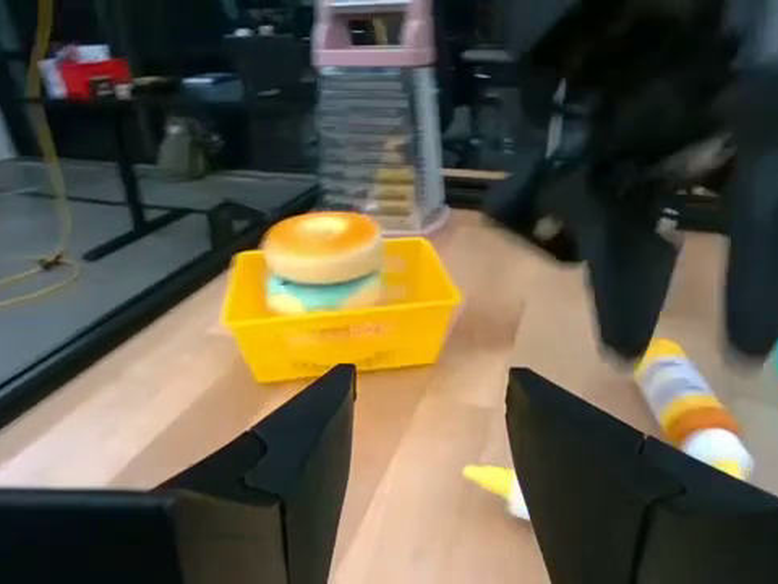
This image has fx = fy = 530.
Is a 40 centimeters forward movement of the gripper going to undershoot the basket seen at (342, 338) with the fingertips? Answer: no
Does a leftward translation of the gripper move it toward the basket seen at (342, 338)? Answer: yes
Is it true that advancing the gripper 12 centimeters would make its fingertips undershoot the toy burger seen at (323, 255)? Answer: yes
As pictured, are the gripper fingers to the right or the left of the toy burger seen at (323, 255)? Answer: right
